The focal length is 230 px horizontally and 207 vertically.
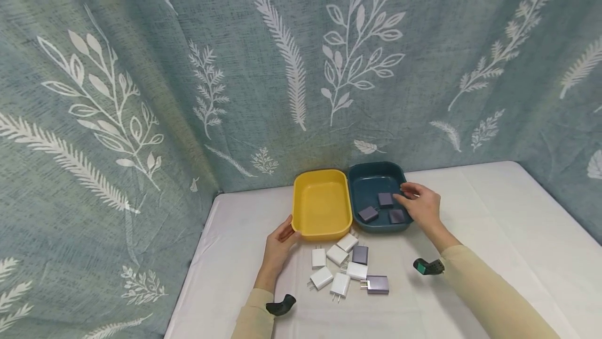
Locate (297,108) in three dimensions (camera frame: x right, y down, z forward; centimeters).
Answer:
(-3.3, -15.3, 53.3)

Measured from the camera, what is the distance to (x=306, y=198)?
72.0 centimetres

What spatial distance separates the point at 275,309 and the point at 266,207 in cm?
33.9

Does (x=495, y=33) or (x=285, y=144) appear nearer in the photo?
(x=495, y=33)

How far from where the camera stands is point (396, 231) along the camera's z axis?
2.092 feet

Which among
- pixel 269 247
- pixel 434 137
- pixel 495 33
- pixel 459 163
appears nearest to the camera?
pixel 495 33

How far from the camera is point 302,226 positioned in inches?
26.21

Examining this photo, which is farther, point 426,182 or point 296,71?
point 426,182

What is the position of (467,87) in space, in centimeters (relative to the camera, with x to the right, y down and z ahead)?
(34.9, -20.2, 52.1)

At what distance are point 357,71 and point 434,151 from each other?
1.224 ft

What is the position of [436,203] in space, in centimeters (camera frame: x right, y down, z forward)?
(27.3, 8.4, 50.8)

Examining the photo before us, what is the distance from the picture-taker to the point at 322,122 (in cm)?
58.6

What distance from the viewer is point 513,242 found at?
0.559 m

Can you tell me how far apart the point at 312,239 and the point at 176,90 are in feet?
1.742

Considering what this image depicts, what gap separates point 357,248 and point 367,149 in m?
0.303

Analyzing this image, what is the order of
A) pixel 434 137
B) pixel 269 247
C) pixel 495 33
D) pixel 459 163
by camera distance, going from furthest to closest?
pixel 459 163 > pixel 434 137 > pixel 269 247 > pixel 495 33

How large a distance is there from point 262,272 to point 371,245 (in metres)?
0.284

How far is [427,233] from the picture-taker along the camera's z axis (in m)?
0.497

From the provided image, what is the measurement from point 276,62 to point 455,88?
397mm

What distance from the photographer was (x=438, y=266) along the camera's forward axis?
45.4 centimetres

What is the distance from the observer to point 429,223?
19.48 inches

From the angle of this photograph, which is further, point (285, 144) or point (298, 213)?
point (298, 213)

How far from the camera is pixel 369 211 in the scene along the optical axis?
646 mm
